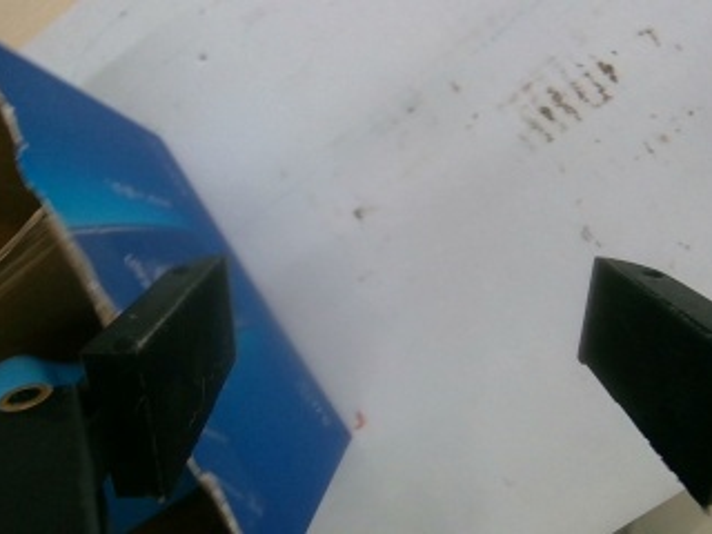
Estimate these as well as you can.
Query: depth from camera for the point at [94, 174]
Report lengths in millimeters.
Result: 210 mm
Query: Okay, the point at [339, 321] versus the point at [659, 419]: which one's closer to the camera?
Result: the point at [659, 419]
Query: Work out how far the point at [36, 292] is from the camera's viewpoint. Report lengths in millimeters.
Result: 203 mm
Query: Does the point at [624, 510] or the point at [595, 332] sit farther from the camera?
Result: the point at [624, 510]
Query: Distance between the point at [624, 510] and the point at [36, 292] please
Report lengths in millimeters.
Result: 343 mm
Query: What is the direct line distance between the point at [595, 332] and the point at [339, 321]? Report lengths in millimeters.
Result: 230 mm
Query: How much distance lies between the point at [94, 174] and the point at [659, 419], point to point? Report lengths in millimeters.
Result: 219 mm
